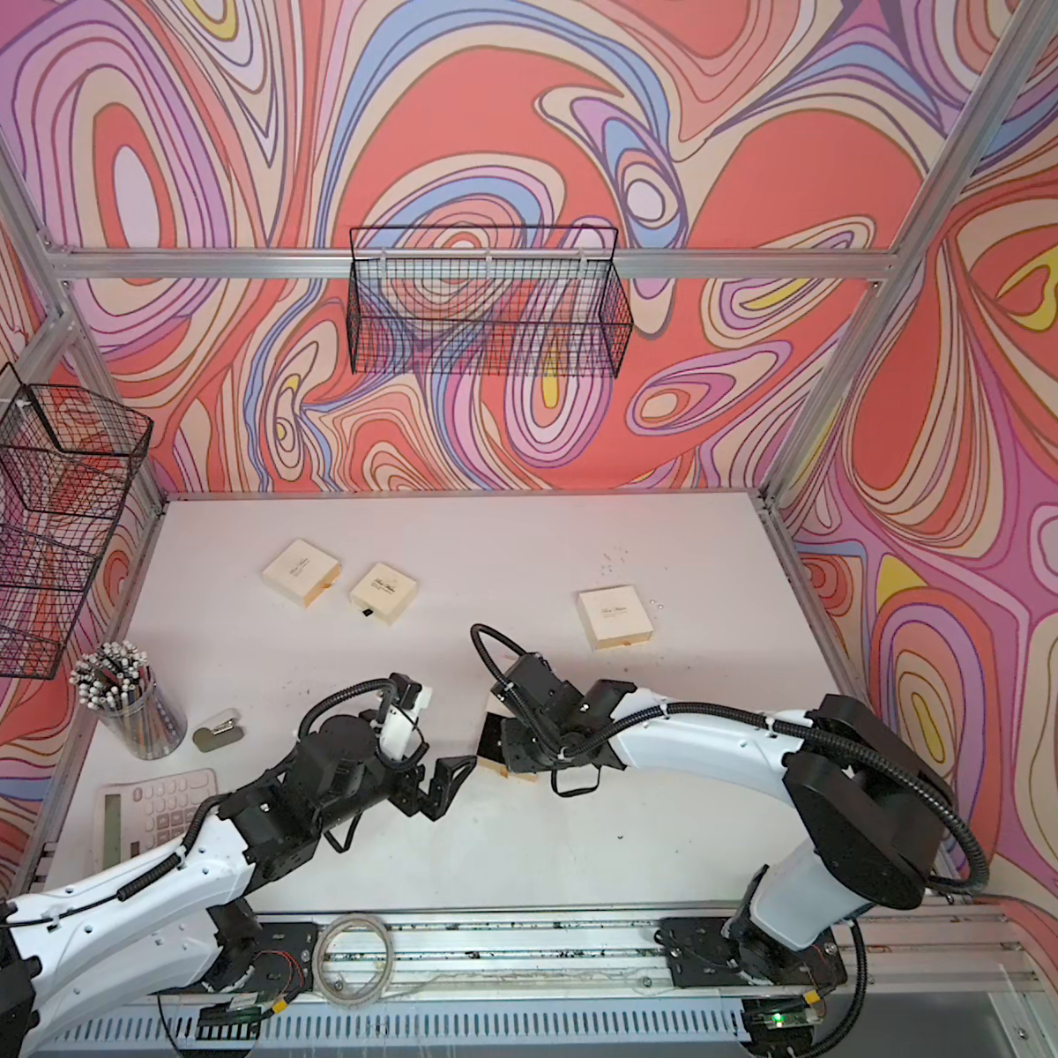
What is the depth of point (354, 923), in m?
0.76
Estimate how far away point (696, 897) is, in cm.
81.2
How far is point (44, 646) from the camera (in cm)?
65.1
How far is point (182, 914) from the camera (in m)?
0.52
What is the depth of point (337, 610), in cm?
106.8
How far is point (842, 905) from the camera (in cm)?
53.8
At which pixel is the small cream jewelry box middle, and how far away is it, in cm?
(383, 592), 104.3 cm
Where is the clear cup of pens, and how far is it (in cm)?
(118, 684), 77.6 cm
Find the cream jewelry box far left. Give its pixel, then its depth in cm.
(303, 570), 106.5 cm
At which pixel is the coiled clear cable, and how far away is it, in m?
(383, 935), 0.747 m
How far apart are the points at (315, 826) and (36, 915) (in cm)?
23.1
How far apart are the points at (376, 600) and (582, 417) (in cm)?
48.7
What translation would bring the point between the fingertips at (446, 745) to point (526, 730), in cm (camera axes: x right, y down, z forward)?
10.0, -1.5, 1.3
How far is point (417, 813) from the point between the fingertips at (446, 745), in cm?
10.5
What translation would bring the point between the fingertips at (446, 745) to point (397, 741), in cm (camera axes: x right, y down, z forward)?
-5.5, -3.1, -9.4
